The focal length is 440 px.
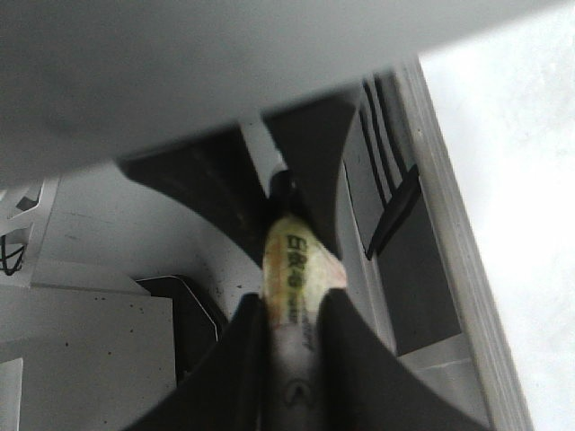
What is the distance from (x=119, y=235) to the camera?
44.77 inches

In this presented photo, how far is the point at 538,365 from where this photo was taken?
0.699 feet

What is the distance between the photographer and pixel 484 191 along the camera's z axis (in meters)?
0.248

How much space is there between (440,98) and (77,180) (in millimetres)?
1147

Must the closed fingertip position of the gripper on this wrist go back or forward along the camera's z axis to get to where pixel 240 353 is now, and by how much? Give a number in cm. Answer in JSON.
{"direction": "back", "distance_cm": 3.4}

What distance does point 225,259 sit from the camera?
3.631ft

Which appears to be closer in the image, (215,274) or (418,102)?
(418,102)

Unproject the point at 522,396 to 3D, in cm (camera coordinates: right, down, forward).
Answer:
(11.3, 9.3, 21.6)

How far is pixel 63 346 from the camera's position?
0.570m

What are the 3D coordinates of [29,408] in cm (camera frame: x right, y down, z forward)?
(-30.1, 23.3, 50.9)

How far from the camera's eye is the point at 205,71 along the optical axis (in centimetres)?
6.7

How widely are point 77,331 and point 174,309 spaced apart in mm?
304

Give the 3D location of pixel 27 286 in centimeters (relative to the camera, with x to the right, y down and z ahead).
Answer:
(-33.7, 10.3, 56.7)

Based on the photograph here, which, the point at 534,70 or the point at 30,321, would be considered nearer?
the point at 534,70

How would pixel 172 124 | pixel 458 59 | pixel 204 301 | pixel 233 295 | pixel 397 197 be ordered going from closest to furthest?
1. pixel 172 124
2. pixel 458 59
3. pixel 397 197
4. pixel 204 301
5. pixel 233 295

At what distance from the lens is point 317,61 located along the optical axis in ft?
0.249

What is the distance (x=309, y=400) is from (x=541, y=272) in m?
0.180

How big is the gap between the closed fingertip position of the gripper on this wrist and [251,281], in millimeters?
982

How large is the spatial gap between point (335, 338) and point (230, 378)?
0.023m

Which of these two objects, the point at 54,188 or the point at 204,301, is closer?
the point at 54,188

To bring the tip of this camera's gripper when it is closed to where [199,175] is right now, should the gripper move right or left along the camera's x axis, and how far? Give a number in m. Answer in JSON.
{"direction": "left", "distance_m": 0.023}

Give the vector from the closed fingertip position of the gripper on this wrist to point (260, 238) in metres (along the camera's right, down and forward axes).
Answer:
(-0.010, -0.022, 0.014)

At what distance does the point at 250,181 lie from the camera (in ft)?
0.447

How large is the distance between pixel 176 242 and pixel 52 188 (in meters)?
0.535

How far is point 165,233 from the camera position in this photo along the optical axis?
1.139 metres

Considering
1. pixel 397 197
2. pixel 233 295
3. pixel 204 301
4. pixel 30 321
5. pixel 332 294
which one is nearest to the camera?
pixel 332 294

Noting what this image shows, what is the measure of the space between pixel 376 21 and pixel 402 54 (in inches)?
0.44
